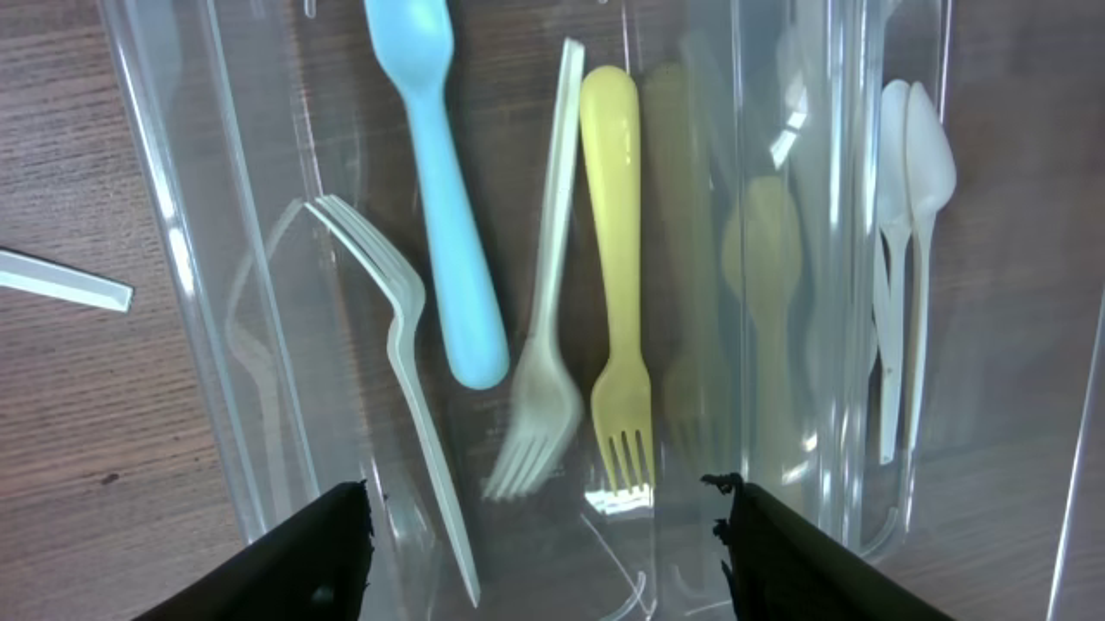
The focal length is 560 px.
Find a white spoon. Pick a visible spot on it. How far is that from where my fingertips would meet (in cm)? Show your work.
Where the fingertips would meet: pixel (549, 510), depth ≈ 9.5 cm
White spoon: pixel (891, 200), depth ≈ 23.7 cm
Ahead = object depth - fingertip depth = 23.7 - 9.5 = 14.2 cm
Right of the fingertips ≈ 14.5 cm
Down from the fingertips ≈ -8.1 cm
Total distance = √(ahead² + right² + down²) = √(14.2² + 14.5² + (-8.1)²) = 21.9 cm
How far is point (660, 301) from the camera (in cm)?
22.7
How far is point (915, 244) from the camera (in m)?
0.243
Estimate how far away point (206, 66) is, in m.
0.177
